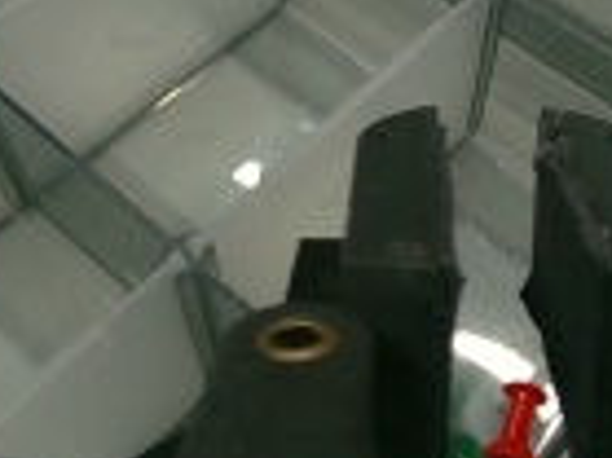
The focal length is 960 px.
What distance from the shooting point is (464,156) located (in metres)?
0.17

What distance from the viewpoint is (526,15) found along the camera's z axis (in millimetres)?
143

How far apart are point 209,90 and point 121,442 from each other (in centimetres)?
7.6

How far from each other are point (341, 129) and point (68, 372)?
44 mm

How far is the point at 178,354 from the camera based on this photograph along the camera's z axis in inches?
4.80

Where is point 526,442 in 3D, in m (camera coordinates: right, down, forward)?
(0.032, 0.031, 0.140)

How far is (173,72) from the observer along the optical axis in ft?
0.59

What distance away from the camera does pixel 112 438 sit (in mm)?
123

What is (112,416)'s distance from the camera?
4.65 inches

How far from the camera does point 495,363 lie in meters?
0.15

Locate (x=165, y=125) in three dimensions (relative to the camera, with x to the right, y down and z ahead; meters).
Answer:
(-0.025, -0.019, 0.179)

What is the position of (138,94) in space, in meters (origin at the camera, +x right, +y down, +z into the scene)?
(-0.030, -0.025, 0.175)

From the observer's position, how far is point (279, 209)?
12.0 centimetres

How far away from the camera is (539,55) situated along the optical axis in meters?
0.15
